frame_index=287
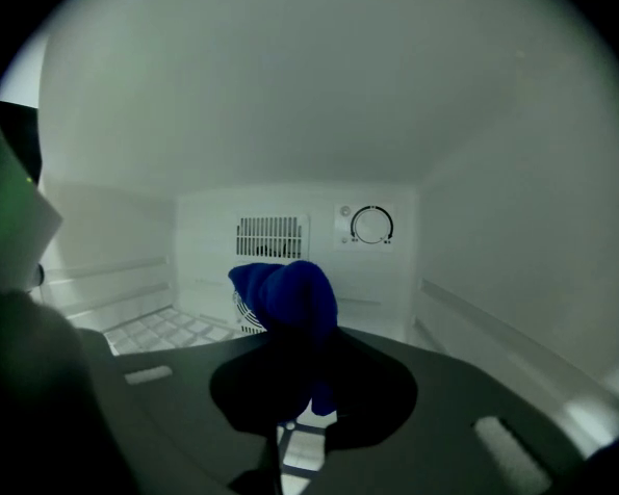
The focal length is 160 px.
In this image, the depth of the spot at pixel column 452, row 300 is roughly 8.2 centimeters.
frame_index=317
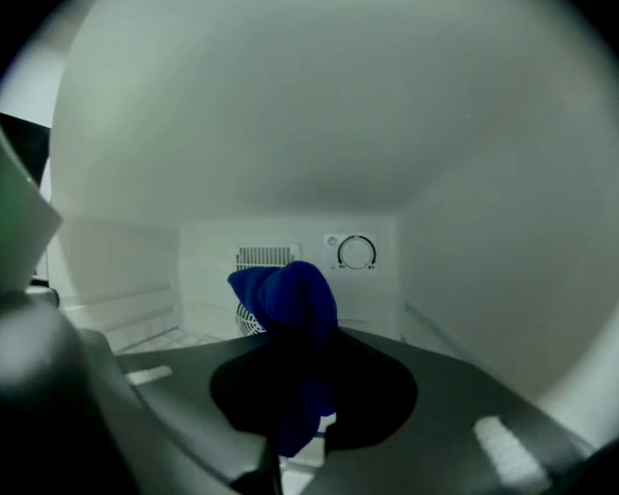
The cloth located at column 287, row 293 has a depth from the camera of 9.0 centimeters.
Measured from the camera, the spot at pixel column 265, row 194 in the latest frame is 13.8 centimeters away.
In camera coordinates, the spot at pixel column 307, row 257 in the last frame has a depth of 19.3 centimeters.
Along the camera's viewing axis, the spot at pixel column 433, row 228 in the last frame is 9.9 centimeters out.
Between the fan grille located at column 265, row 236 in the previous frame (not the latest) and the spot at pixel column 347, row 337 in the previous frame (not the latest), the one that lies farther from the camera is the fan grille located at column 265, row 236 in the previous frame (not the latest).
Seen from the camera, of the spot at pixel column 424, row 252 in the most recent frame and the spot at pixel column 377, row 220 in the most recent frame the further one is the spot at pixel column 377, row 220 in the most recent frame.
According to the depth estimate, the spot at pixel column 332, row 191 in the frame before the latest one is 16.0 centimeters from the camera.
